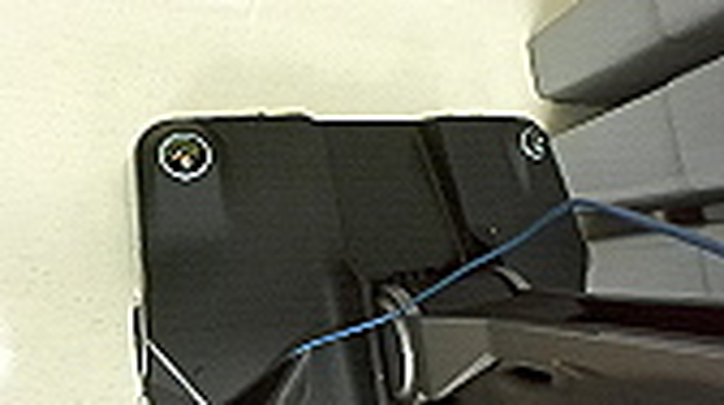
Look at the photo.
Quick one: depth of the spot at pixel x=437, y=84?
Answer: 37.6 inches.
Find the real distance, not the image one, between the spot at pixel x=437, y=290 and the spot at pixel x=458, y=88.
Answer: 26.9 inches.
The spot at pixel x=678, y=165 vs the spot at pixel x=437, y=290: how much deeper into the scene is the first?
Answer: 12.7 inches.
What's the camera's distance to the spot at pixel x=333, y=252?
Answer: 18.5 inches.
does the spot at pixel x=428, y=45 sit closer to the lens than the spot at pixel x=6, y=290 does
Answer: No.
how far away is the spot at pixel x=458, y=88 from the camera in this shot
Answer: 37.9 inches.
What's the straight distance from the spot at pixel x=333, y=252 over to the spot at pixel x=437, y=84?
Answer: 25.1 inches.
